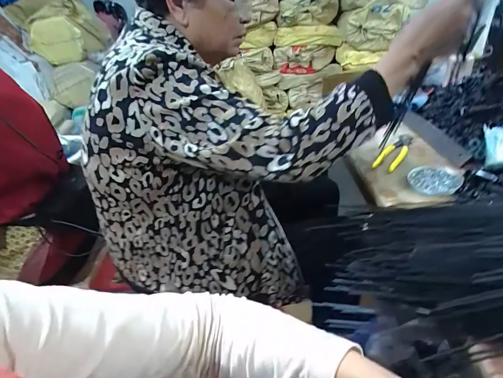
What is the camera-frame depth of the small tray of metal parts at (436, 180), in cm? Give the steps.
Edge pixels: (407, 179), (464, 179)
Real size across the line of sight ≈ 11.0 cm
Size in the image = 464 - 407 = 57 px
Focal length ≈ 320 px
Depth = focal length · real size / size in the image = 320 · 11.0 / 57 = 61.8 cm
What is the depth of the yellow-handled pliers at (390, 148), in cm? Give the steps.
Edge pixels: (401, 134), (374, 169)
Real size across the line of sight ≈ 10.0 cm
Size in the image = √((401 - 374)² + (169 - 134)²) = 44 px
Depth = focal length · real size / size in the image = 320 · 10.0 / 44 = 72.7 cm
